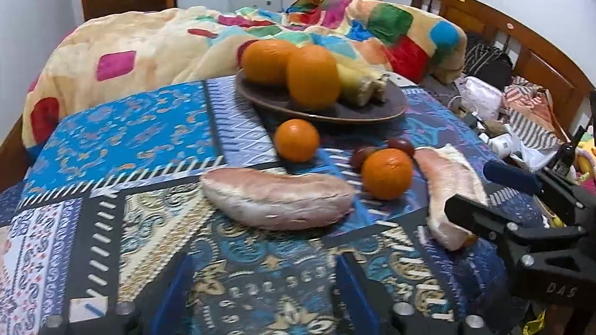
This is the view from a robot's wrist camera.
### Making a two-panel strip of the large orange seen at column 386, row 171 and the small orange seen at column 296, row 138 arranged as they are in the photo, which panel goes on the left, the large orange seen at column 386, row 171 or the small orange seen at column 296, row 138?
the small orange

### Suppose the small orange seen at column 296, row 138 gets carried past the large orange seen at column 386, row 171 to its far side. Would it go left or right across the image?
right

